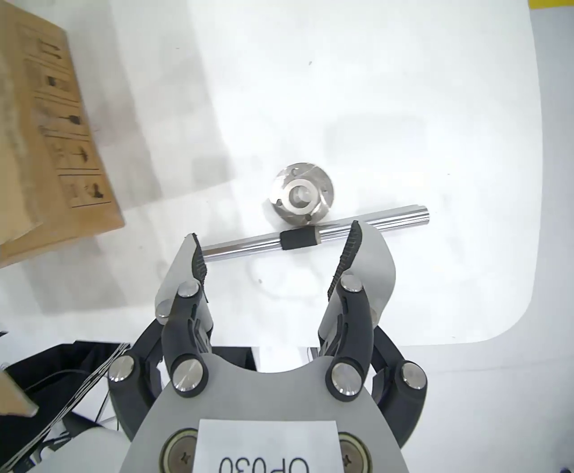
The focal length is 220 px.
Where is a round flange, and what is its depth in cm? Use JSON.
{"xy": [302, 194], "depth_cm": 18.8}
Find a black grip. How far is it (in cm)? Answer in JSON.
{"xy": [302, 237], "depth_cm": 19.5}
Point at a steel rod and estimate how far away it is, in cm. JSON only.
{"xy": [403, 217], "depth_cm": 17.9}
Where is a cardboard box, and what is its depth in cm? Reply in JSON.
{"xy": [56, 196], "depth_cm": 19.1}
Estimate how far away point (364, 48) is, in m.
0.162
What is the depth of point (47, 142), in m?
0.190
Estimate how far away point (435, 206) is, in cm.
17.7
